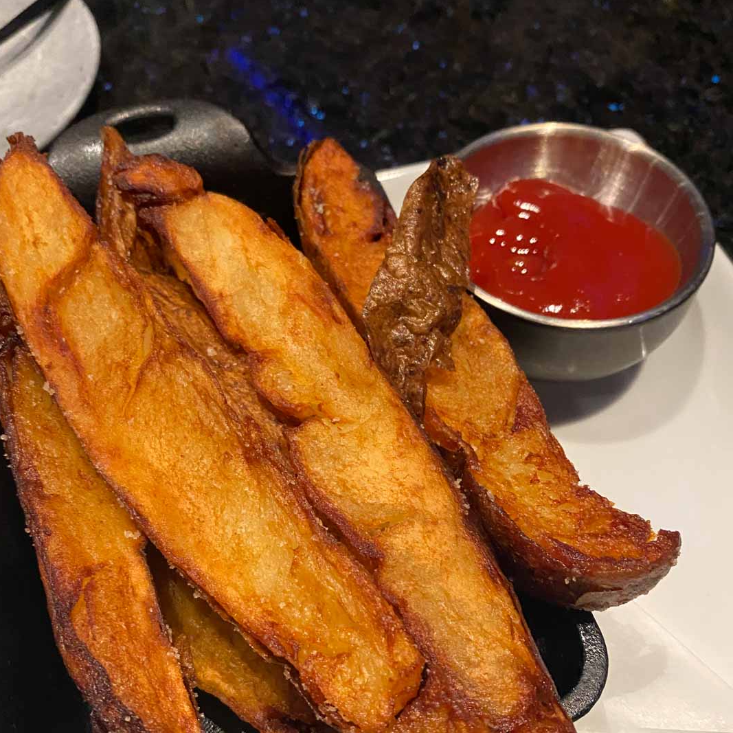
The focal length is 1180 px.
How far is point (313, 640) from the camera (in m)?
0.191
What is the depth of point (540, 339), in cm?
26.1
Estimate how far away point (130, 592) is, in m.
0.196
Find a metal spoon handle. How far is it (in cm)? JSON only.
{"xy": [36, 8], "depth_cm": 35.5}
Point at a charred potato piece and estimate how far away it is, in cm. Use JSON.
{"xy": [388, 505], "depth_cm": 19.9}
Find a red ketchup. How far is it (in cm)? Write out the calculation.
Position in the image: (569, 255)
Edges: (470, 231), (677, 281)
Apparent size = √((677 - 470)² + (281 - 231)²) = 213 px
Physical size ≈ 5.0 cm
Distance = focal length × physical size / apparent size = 1180 × 5.0 / 213 = 27.7 cm
